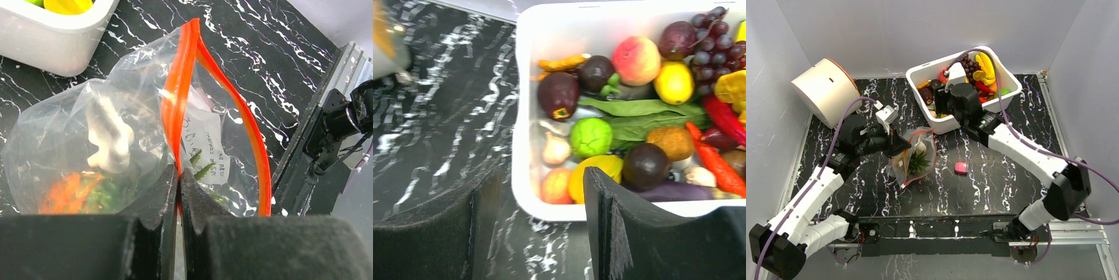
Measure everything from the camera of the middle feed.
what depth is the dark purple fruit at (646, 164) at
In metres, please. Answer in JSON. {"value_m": 0.33}
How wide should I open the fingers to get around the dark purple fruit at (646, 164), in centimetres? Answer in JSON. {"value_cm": 6}
